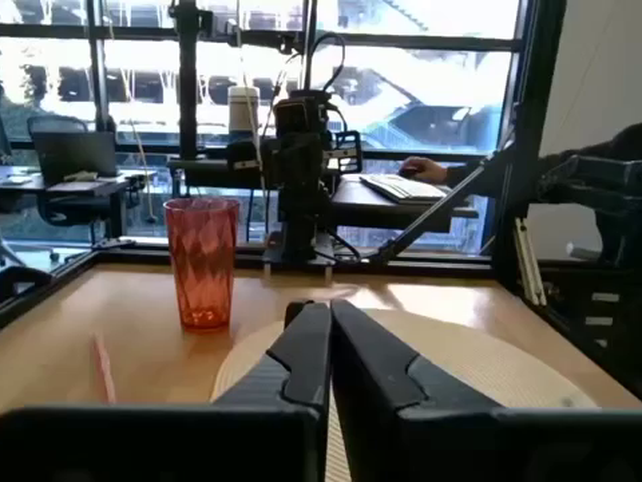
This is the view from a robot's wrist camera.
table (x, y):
(x=575, y=354)
